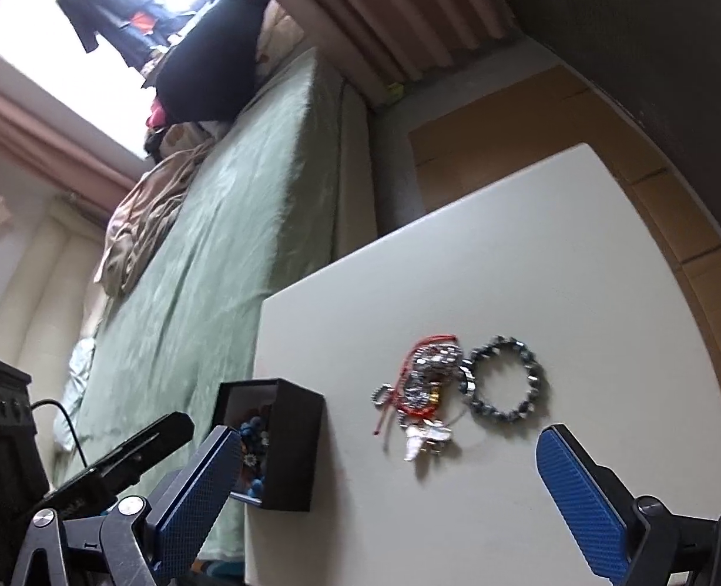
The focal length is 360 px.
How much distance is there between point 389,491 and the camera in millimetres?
248

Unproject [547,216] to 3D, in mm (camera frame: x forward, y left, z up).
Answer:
(273, -156, 68)

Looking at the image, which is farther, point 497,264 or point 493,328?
point 497,264

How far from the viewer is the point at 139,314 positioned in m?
1.00

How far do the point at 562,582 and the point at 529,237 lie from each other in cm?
26.0

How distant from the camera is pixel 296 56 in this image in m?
1.37

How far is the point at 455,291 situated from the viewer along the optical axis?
0.30 metres

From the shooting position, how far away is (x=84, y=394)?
1.29 m

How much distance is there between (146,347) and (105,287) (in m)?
0.90

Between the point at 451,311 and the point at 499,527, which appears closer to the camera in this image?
the point at 499,527

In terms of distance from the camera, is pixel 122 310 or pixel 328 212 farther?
pixel 122 310

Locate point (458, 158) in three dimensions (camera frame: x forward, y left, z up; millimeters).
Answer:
(1068, -301, 433)

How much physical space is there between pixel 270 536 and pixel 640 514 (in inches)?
13.55

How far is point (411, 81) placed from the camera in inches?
57.42

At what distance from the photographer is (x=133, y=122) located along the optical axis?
5.859ft

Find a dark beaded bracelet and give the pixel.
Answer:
(506,387)

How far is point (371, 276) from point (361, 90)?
135.7cm

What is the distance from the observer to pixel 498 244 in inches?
11.57
